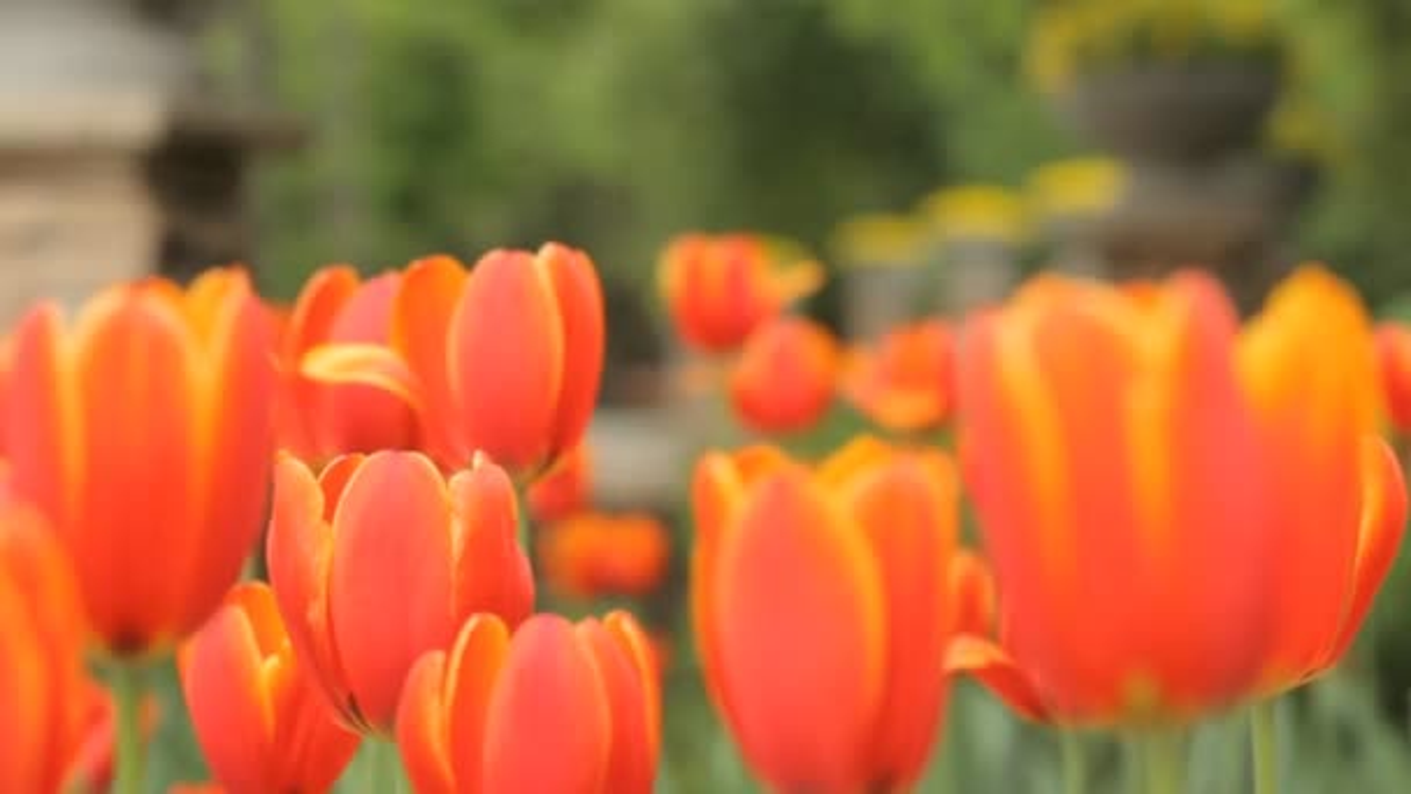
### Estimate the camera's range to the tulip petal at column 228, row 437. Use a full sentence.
The z-distance from the camera to the tulip petal at column 228, row 437 is 20.8 inches.

